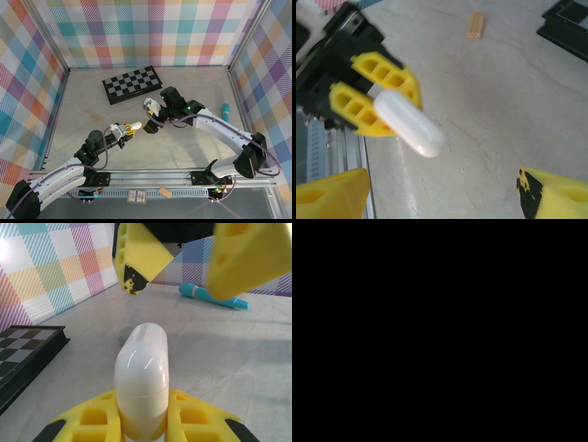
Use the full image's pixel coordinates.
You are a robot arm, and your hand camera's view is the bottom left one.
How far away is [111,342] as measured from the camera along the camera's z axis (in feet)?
1.495

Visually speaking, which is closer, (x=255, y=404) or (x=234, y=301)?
(x=255, y=404)

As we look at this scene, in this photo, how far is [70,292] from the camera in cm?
69.3

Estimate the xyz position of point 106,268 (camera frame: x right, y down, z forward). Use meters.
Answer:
(-0.172, -0.300, 0.823)

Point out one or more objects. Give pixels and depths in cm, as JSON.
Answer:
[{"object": "glossy white charging case", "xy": [140, 374], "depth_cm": 6.0}]

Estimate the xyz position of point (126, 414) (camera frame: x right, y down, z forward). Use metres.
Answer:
(-0.006, 0.030, 0.065)

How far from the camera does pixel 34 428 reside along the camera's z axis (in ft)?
0.915

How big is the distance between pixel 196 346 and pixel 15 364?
0.379m

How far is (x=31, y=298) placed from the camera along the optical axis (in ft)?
1.908

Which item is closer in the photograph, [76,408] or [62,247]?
[76,408]

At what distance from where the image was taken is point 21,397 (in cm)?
33.5

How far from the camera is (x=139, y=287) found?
0.153 metres

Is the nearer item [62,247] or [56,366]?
[56,366]

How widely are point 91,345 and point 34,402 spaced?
0.577 ft

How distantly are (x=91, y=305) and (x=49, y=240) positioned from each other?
0.819 ft

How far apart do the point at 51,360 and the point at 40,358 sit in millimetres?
33

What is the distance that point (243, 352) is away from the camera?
1.206 feet

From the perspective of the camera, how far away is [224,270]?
7.5 cm
